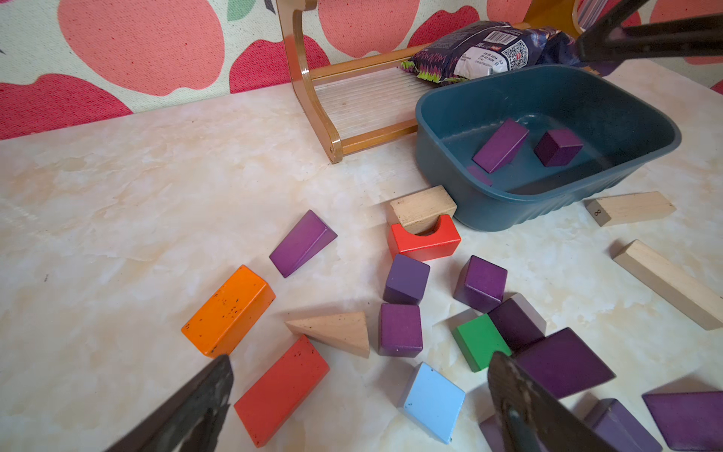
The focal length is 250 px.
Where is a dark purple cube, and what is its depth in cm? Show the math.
Pixel: (408, 277)
Edges: (388, 276), (425, 287)
Size in pixels = sqrt((425 - 388)^2 + (287 - 276)^2) = 39 px
True size: about 3.0 cm
Depth = focal length * true size / size in pixels = 250 * 3.0 / 39 = 19.2 cm
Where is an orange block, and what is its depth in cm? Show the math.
Pixel: (224, 319)
Edges: (211, 296), (248, 331)
Size in pixels = sqrt((248 - 211)^2 + (331 - 296)^2) = 51 px
True size: about 3.8 cm
Depth = focal length * true size / size in pixels = 250 * 3.8 / 51 = 18.6 cm
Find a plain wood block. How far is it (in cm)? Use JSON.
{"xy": [340, 330], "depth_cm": 18.1}
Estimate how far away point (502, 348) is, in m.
0.187
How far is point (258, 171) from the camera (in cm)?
30.9
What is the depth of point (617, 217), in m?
0.255
